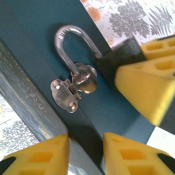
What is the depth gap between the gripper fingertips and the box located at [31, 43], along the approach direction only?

1.5 centimeters

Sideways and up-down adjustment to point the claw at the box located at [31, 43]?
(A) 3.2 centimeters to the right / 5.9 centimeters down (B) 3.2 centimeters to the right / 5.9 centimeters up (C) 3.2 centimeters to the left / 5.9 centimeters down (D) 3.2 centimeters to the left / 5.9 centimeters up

D

